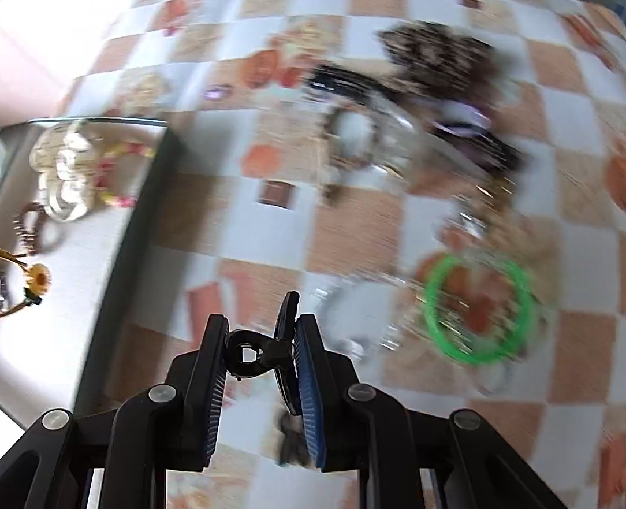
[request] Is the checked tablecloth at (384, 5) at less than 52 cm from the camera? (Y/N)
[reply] Y
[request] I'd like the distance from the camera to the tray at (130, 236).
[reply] roughly 24.4 cm
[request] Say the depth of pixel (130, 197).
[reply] roughly 27.3 cm
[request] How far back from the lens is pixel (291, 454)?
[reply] roughly 21.3 cm
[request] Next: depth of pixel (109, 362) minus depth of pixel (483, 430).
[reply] roughly 17.8 cm
